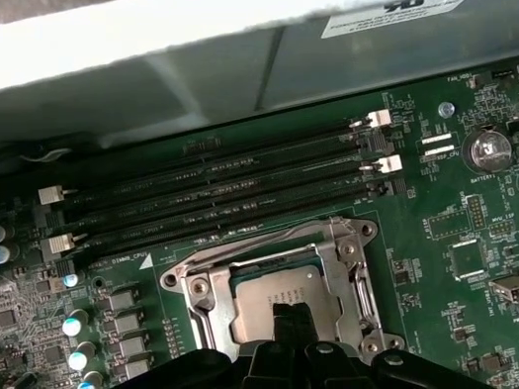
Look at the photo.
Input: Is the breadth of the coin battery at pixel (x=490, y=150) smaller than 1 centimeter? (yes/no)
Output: No.
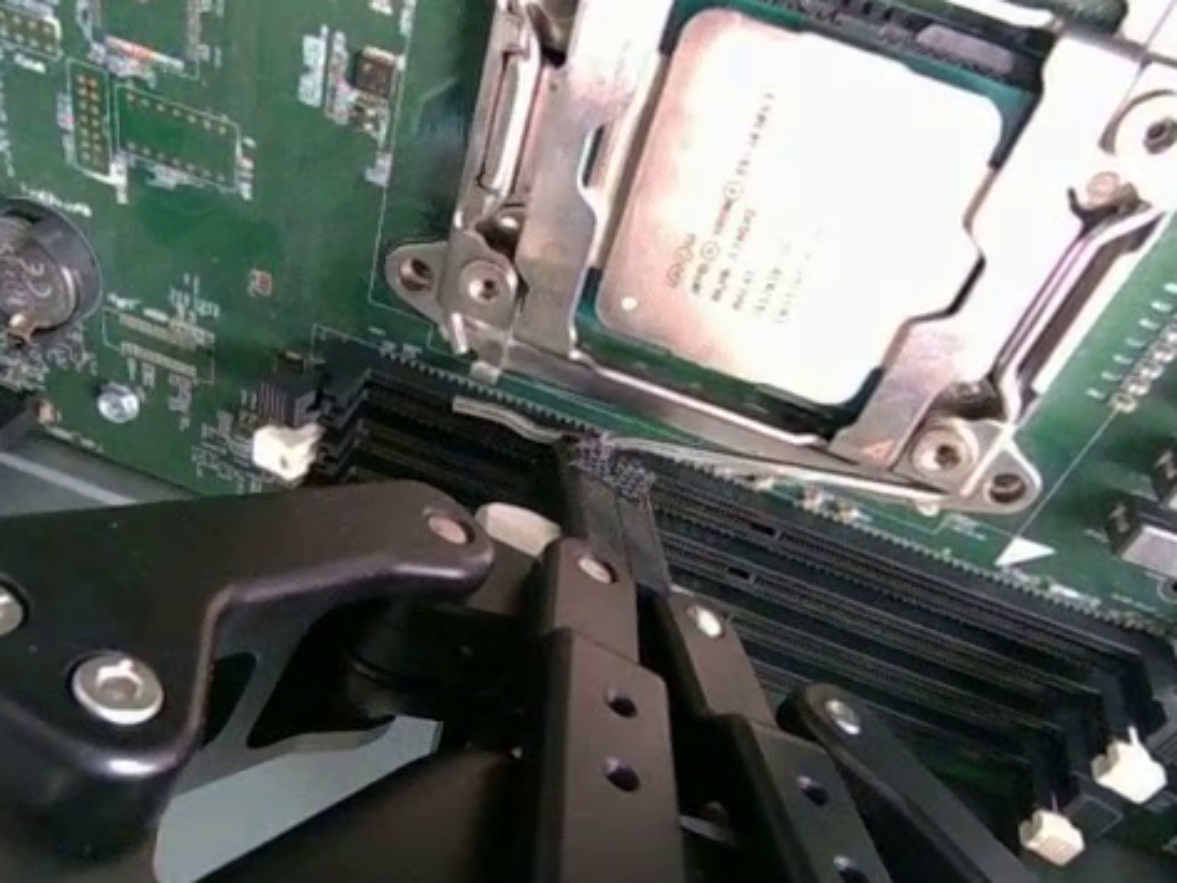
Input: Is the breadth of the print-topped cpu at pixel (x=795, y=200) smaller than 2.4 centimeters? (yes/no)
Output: No.
